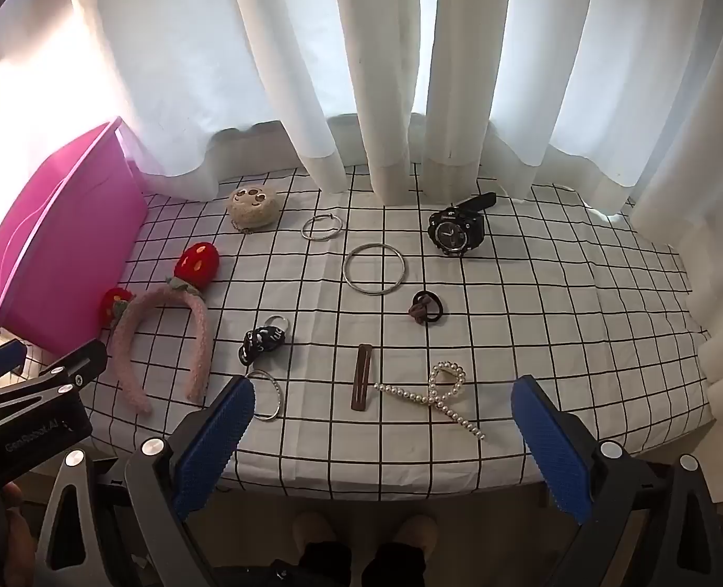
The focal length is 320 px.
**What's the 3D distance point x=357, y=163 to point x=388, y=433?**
Estimated: 15.2 inches.

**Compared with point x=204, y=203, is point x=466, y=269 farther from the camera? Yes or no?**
No

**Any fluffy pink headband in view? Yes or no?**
Yes

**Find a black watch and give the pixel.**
x=455, y=232

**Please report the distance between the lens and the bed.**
This photo doesn't show any bed.

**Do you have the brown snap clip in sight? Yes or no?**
Yes

